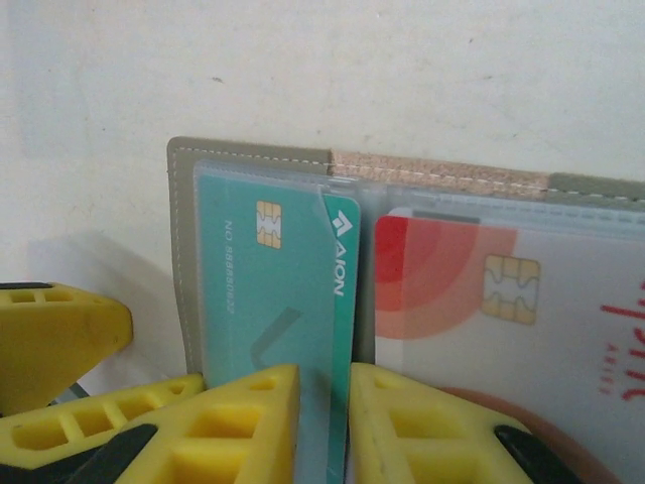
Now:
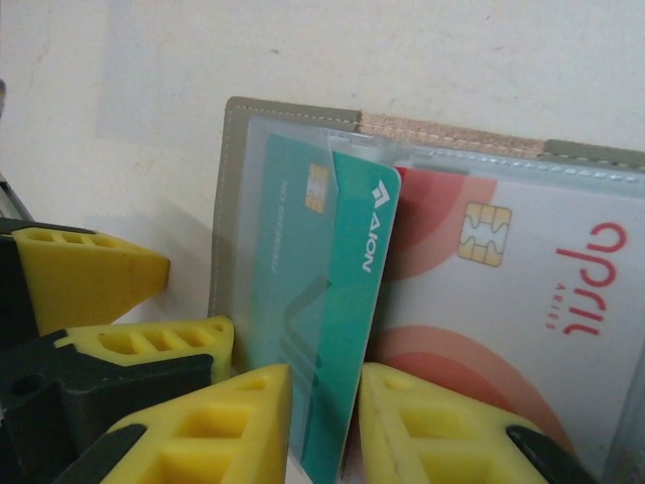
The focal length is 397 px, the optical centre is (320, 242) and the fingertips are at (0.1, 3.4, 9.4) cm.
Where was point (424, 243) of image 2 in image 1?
[441, 299]
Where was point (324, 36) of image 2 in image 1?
[273, 63]
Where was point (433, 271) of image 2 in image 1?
[456, 330]
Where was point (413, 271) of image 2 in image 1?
[433, 329]
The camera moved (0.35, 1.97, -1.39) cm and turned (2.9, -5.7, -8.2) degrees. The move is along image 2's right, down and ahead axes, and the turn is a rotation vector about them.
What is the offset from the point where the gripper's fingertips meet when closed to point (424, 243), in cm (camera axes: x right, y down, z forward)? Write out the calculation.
Match in image 1: (441, 299)
Lens distortion: small
Without the rotation = (441, 299) rotated by (-2.9, 5.7, 8.2) degrees = (476, 342)
Parallax in y = 342 − 243 = 99 px
Pixels from centre = 342 − 242 = 100 px
Depth = (focal length × move down − pixels from centre × move ahead) ÷ parallax = (397 × 1.97 − 100 × (-1.39)) ÷ 99 = (782.09 − (-139)) ÷ 99 = 921.09 ÷ 99 = 9.3 cm
Right of the camera = (x − centre x) × depth ÷ focal length = (424 − 320) × 9.3 ÷ 397 = 2.4 cm
Down from the camera = (y − centre y) × depth ÷ focal length = (243 − 242) × 9.3 ÷ 397 = 0.0 cm
From the fingertips = (right, down, depth) − fingertips = (2.4, 0.0, 9.3) − (0.1, 3.4, 9.4) = (2.3, -3.4, -0.1) cm
If I closed now, would that point be between the fingertips? no
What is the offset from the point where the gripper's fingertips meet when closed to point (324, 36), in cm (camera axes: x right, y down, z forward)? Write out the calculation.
Match in image 1: (273, 63)
Lens distortion: small
Without the rotation = (273, 63) rotated by (-2.9, 5.7, 8.2) degrees = (337, 85)
Parallax in y = 85 − 36 = 49 px
Pixels from centre = 85 − 242 = -157 px
Depth = (focal length × move down − pixels from centre × move ahead) ÷ parallax = (397 × 1.97 − (-157) × (-1.39)) ÷ 49 = (782.09 − 218.23) ÷ 49 = 563.86 ÷ 49 = 11.5 cm
Right of the camera = (x − centre x) × depth ÷ focal length = (324 − 320) × 11.5 ÷ 397 = 0.1 cm
Down from the camera = (y − centre y) × depth ÷ focal length = (36 − 242) × 11.5 ÷ 397 = -6.0 cm
From the fingertips = (right, down, depth) − fingertips = (0.1, -6.0, 11.5) − (0.1, 3.4, 9.4) = (0.0, -9.4, 2.1) cm
If I closed now, would that point be between the fingertips? no
